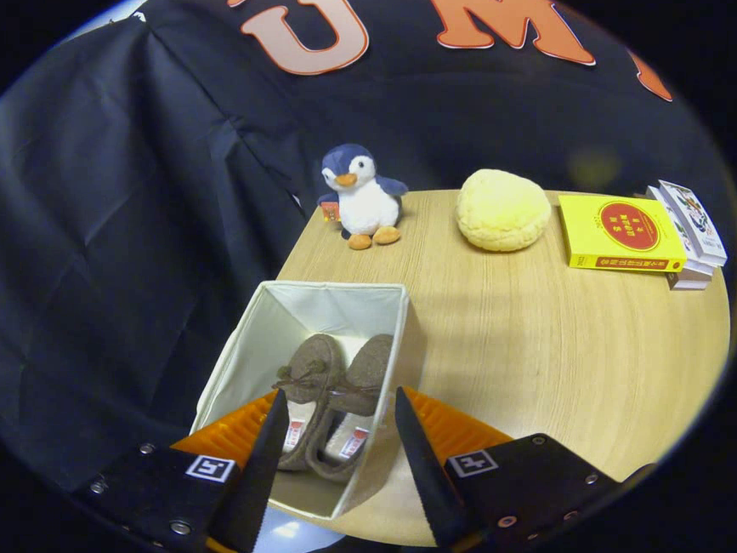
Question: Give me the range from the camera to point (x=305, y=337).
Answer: Judging by eye, point (x=305, y=337) is 41.6 cm from the camera.

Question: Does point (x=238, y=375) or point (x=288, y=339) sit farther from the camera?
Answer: Between point (x=238, y=375) and point (x=288, y=339), the greater distance from the camera belongs to point (x=288, y=339).

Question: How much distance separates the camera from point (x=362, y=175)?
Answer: Point (x=362, y=175) is at a depth of 47.4 cm.

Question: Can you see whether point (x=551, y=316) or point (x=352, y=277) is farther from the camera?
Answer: In terms of distance to the camera, between point (x=551, y=316) and point (x=352, y=277) the larger belongs to point (x=352, y=277).

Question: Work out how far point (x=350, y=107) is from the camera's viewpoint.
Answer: Seen from the camera, point (x=350, y=107) lies at a depth of 59.4 cm.

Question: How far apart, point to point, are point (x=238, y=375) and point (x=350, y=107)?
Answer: The distance from point (x=238, y=375) to point (x=350, y=107) is 71.6 cm.

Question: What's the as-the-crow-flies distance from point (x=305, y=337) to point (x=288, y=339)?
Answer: The real-world distance between point (x=305, y=337) and point (x=288, y=339) is approximately 3.8 cm.

